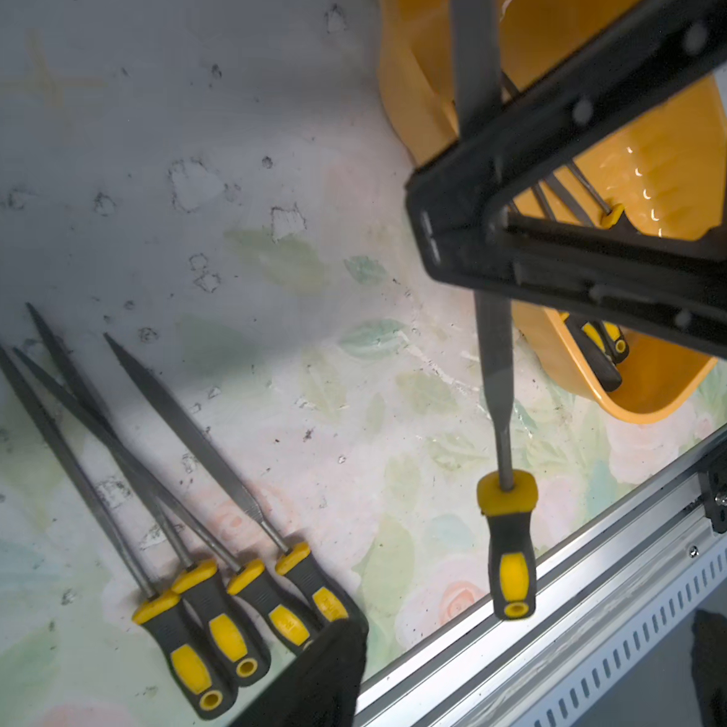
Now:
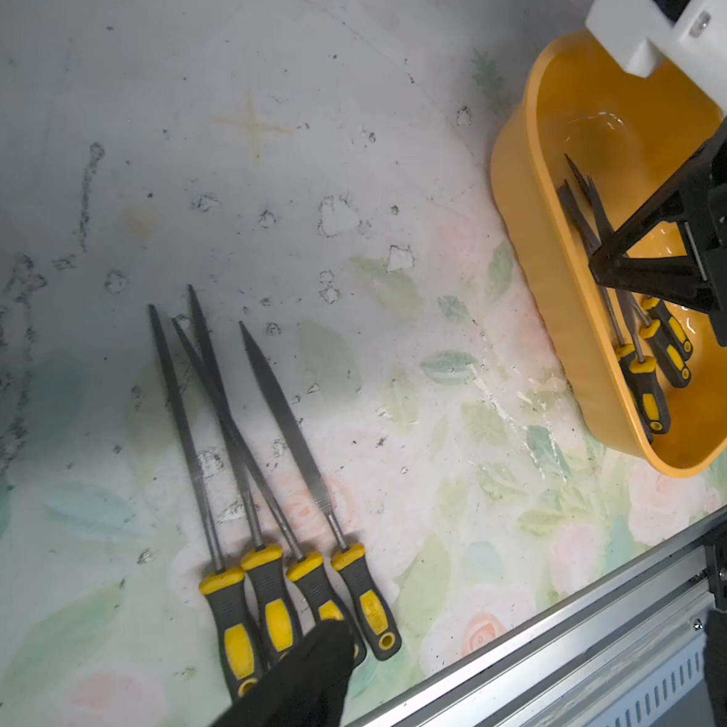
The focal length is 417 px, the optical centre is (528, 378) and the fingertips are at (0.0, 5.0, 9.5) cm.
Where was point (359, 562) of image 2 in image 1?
[306, 562]
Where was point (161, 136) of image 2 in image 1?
out of view
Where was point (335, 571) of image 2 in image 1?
[280, 575]
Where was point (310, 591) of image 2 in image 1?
[256, 600]
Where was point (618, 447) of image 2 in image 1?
[583, 394]
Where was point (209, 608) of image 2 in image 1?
[150, 634]
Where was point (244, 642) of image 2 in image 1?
[194, 659]
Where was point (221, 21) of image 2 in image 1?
out of view
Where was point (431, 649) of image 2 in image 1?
[406, 625]
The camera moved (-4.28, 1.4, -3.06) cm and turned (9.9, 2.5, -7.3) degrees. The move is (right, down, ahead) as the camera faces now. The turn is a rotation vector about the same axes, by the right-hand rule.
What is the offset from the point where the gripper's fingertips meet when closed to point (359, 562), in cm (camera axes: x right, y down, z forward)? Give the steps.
Match in image 1: (306, 562)
Lens distortion: small
With the camera's turn undone = (306, 562) rotated by (-9.9, -2.5, 7.3) degrees = (230, 627)
Shift in x = 230 − 359 = -129 px
Pixels from centre = 230 − 528 = -298 px
Depth = (focal length × move right − pixels from centre × move ahead) / shift = (417 × (-4.28) − (-298) × (-3.06)) / (-129) = (-1784.76 − 911.88) / (-129) = -2696.64 / (-129) = 20.9 cm
Right of the camera ≈ -8.5 cm
Down from the camera ≈ 8.6 cm
From the fingertips = (right, down, depth) − fingertips = (-8.5, 8.6, 20.9) − (0.0, 5.0, 9.5) = (-8.5, 3.6, 11.4) cm
If I closed now, would that point be between the fingertips? no
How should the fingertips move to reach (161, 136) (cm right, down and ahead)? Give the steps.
Match in image 1: out of view, so can't triangulate
Estimated depth ≈ 17.7 cm
Right of the camera ≈ -15.6 cm
Down from the camera ≈ -9.7 cm
From the fingertips = (right, down, depth) − fingertips = (-15.6, -9.7, 17.7) − (0.0, 5.0, 9.5) = (-15.6, -14.7, 8.2) cm
If I closed now, would that point be between the fingertips? no
